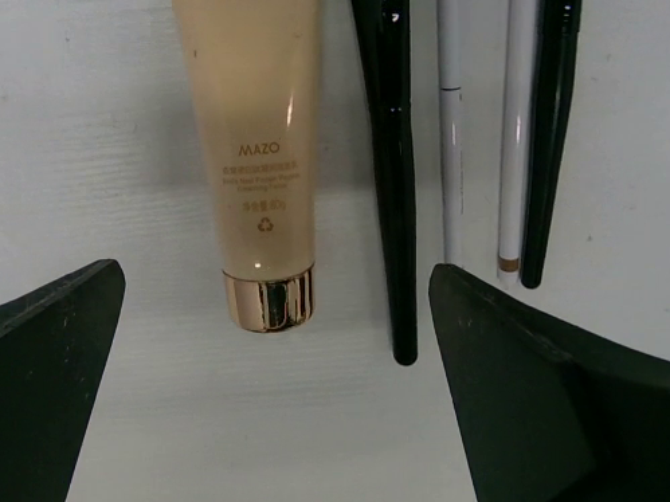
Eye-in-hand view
the beige tube left-right offset: 0.3 inches to the left.
sideways alignment to the slim black brush: 3.8 inches to the right.
the slim black brush depth estimate: 7.1 inches.
distance camera to the beige tube: 6.4 inches.
